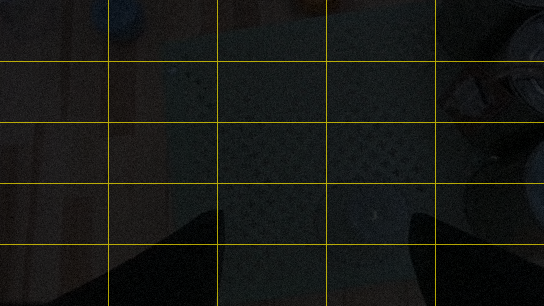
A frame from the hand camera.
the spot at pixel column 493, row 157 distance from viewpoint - 30 centimeters
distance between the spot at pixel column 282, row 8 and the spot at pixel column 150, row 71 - 20 centimeters
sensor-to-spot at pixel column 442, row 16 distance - 31 centimeters
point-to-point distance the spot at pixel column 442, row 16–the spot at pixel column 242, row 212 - 23 centimeters
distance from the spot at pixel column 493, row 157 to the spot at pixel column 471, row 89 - 8 centimeters
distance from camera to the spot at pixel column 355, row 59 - 33 centimeters
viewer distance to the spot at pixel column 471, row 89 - 25 centimeters
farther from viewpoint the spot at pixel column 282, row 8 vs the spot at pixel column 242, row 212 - the spot at pixel column 282, row 8
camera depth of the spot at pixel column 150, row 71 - 51 centimeters
